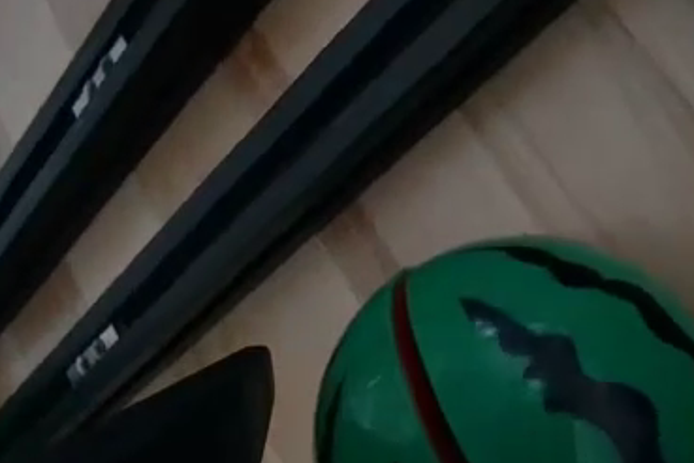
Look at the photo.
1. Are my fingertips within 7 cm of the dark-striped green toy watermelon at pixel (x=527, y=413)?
yes
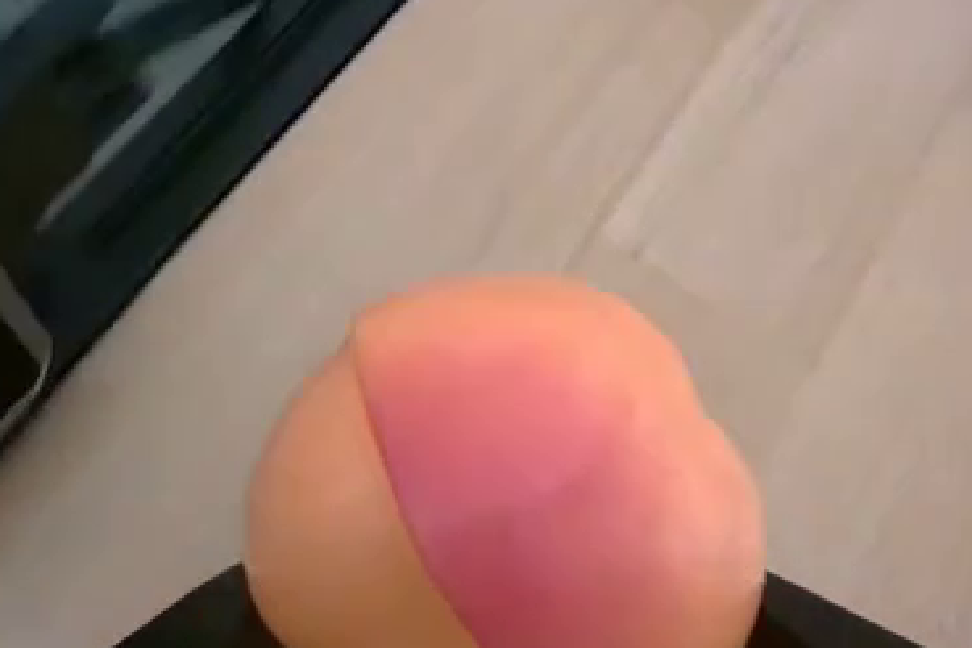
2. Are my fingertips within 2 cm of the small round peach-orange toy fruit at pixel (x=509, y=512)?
no
